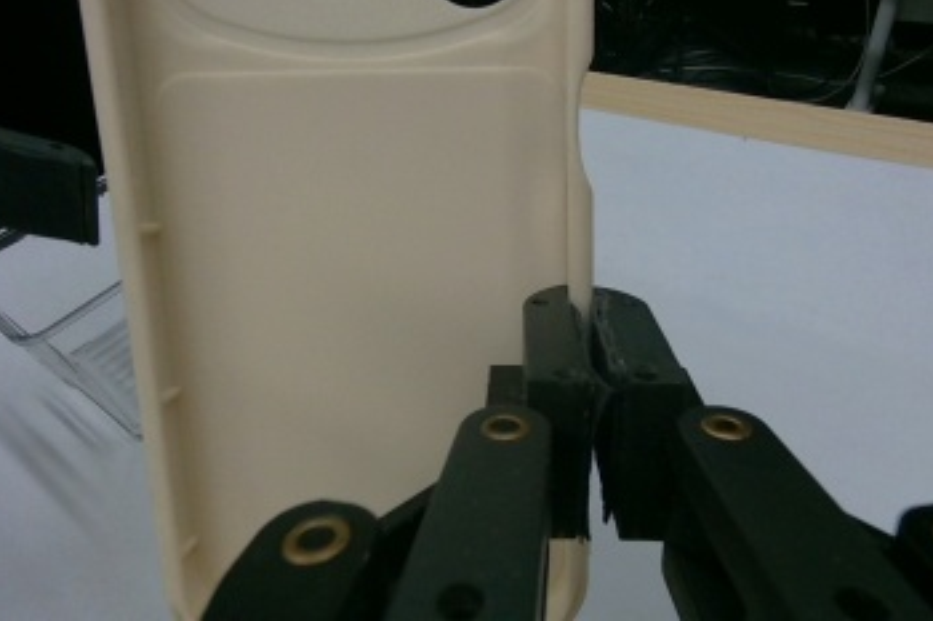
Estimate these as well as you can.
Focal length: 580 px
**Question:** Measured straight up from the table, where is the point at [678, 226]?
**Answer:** ~0.0 cm

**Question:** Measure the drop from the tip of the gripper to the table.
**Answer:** ~12.3 cm

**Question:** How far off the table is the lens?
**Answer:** ~20.7 cm

